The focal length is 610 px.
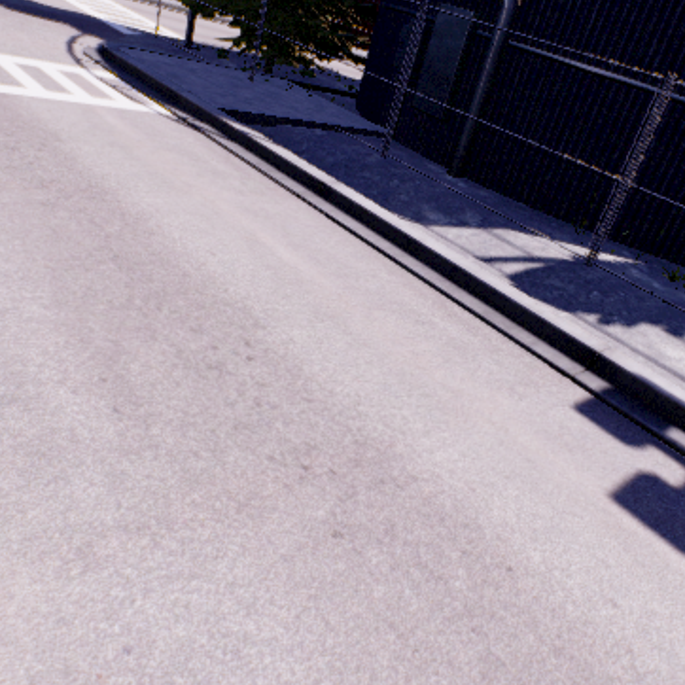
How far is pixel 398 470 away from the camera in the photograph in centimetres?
429

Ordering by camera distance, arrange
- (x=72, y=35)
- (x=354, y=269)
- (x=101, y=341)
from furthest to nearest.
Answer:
(x=72, y=35)
(x=354, y=269)
(x=101, y=341)

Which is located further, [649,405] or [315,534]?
[649,405]

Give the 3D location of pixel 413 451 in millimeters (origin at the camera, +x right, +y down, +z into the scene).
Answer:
(553, 795, 4514)

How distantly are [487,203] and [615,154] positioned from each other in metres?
2.75

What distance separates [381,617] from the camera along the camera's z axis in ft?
10.7

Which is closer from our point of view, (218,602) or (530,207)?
(218,602)

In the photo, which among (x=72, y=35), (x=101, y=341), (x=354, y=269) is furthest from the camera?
(x=72, y=35)

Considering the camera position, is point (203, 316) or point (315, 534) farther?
point (203, 316)

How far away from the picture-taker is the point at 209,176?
895 cm

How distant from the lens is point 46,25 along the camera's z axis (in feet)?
53.6

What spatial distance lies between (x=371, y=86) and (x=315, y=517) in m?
15.1

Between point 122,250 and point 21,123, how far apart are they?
4.02m

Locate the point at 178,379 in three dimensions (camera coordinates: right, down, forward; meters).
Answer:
(-1.15, 0.25, 4.65)

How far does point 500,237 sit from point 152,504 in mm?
7987

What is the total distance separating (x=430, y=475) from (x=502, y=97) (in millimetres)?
10482

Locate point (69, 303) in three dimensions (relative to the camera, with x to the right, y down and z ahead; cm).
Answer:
(-213, -33, 519)

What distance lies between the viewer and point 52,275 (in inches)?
217

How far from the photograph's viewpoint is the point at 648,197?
1121cm

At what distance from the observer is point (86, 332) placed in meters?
4.90

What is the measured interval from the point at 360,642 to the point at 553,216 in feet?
35.9

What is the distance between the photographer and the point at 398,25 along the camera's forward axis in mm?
14968

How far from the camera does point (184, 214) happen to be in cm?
745
